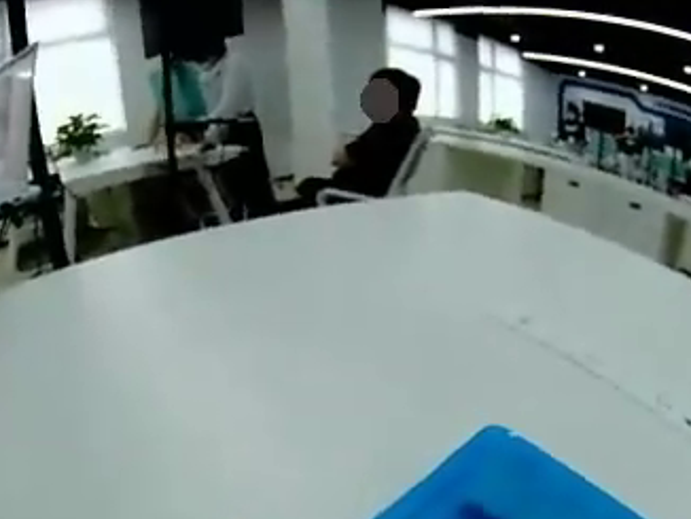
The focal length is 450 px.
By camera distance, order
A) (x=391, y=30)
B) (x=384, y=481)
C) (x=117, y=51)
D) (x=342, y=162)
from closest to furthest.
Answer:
1. (x=384, y=481)
2. (x=342, y=162)
3. (x=117, y=51)
4. (x=391, y=30)

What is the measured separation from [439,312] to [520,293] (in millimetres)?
133

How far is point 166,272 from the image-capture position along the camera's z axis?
522mm

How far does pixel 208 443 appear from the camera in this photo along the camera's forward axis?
0.818 feet

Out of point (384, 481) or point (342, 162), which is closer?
point (384, 481)

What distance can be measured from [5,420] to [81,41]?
14.346 ft

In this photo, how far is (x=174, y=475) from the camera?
0.221 m

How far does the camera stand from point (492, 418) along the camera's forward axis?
0.952 ft

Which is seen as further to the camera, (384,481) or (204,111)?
(204,111)

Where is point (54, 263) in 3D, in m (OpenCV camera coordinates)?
(-0.545, -0.020, 0.729)

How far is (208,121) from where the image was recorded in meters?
1.561

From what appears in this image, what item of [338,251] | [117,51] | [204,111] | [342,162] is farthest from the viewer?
[117,51]

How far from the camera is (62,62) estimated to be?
3.301 meters

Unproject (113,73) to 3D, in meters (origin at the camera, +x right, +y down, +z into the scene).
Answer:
(-2.024, -1.922, 3.625)

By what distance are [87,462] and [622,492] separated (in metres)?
0.349

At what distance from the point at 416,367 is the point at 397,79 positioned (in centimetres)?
161.5

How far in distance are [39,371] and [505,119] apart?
18.008 ft

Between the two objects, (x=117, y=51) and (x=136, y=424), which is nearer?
(x=136, y=424)

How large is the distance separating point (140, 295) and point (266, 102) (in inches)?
171.86

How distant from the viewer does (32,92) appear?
20.74 inches

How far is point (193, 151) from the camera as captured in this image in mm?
1979

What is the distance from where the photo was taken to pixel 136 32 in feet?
11.973

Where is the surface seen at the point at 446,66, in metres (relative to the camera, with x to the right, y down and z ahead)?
(1.364, -2.524, 5.329)
